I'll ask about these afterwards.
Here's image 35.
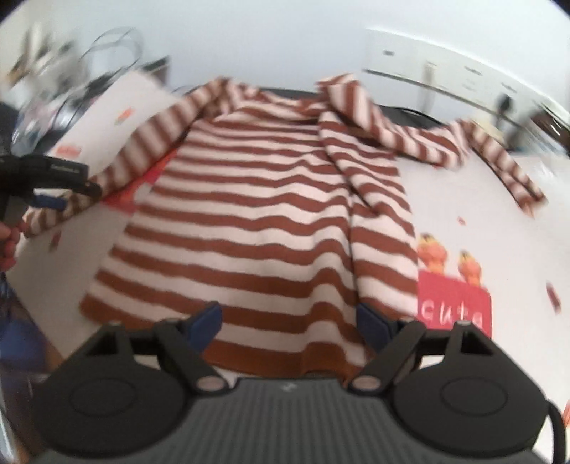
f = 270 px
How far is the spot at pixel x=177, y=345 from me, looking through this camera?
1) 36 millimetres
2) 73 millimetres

2

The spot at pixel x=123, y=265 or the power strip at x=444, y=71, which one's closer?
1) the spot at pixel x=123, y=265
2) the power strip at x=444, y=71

1

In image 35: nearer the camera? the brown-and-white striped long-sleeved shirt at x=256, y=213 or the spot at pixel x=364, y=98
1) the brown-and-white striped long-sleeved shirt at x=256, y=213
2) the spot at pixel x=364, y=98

1

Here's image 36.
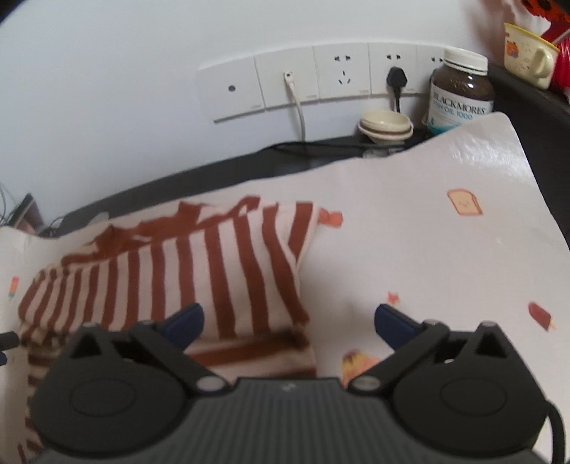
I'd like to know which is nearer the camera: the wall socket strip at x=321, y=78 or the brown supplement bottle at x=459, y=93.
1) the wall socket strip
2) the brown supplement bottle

2

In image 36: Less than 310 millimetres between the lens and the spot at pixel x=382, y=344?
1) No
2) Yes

2

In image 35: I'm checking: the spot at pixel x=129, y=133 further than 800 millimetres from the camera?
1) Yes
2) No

2

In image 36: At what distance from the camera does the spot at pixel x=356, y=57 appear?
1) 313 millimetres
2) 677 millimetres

1

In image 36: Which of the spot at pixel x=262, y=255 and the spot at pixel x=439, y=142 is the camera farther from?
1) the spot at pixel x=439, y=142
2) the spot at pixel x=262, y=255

1

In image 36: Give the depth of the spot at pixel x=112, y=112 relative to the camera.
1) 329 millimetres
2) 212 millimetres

1

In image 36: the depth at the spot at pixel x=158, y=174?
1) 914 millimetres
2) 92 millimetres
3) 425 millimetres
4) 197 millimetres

3

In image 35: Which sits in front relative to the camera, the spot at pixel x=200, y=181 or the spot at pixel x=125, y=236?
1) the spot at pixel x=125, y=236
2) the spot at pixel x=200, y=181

1

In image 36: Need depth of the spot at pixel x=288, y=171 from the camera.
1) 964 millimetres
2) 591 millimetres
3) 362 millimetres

3

